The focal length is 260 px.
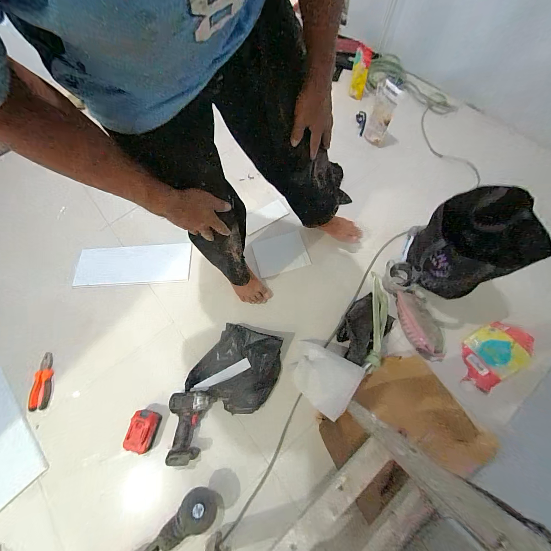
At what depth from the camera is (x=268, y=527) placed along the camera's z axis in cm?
76.1

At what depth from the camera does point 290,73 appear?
0.49 meters

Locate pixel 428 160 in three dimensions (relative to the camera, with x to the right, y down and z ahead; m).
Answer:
(0.778, -0.586, 1.328)

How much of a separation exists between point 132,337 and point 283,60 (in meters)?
1.02

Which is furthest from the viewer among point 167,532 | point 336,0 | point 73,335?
point 73,335

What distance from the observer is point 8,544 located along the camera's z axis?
0.76 m

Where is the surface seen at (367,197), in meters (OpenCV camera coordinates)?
(0.485, -0.415, 1.377)

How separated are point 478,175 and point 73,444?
1909mm

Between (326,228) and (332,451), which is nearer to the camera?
(332,451)

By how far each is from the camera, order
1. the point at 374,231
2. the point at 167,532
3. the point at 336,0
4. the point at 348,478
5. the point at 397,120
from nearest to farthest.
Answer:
1. the point at 336,0
2. the point at 348,478
3. the point at 167,532
4. the point at 374,231
5. the point at 397,120

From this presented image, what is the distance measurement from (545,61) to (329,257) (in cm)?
118.0

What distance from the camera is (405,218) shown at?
1.19 meters

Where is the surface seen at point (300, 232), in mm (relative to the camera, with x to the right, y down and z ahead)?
(111, -189, 1138)

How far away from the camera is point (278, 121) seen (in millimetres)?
557

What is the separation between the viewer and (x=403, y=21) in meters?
1.36

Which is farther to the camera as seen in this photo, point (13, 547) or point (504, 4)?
point (504, 4)

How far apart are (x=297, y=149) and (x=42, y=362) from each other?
3.773 ft

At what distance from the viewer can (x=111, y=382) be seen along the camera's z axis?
0.96m

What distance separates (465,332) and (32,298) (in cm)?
174.1

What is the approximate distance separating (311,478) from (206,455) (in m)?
0.34

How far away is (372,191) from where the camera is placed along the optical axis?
1.38 m

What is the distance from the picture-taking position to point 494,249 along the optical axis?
68.7 cm

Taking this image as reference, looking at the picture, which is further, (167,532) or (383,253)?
(383,253)
